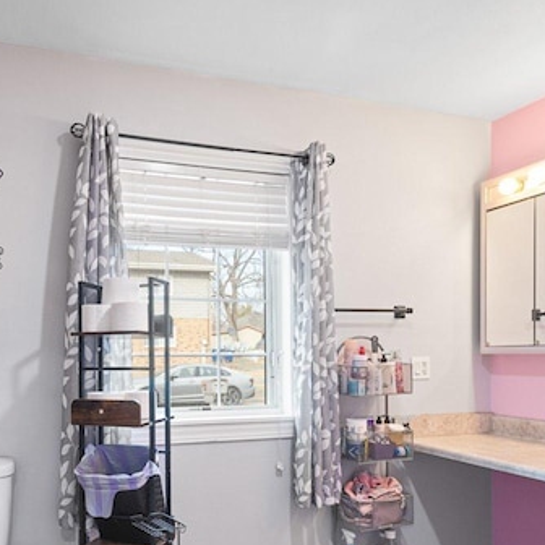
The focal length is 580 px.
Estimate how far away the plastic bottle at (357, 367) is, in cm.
264.6
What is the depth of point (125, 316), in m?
2.06
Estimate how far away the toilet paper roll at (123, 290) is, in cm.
210.4
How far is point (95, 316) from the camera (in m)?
2.10
